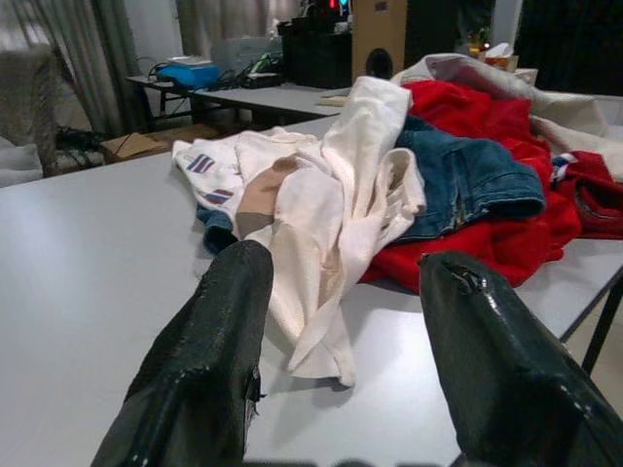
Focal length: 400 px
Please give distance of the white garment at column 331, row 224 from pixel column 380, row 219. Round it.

4 centimeters

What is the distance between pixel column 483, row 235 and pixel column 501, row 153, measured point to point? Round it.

9 centimeters or so.

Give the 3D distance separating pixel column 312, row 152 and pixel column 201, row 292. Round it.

That's roughly 39 centimeters.

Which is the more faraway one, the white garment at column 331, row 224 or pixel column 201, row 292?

It's the white garment at column 331, row 224.

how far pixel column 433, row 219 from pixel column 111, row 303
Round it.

My estimate is 30 centimeters.

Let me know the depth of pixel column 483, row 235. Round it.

Looks like 34 centimeters.

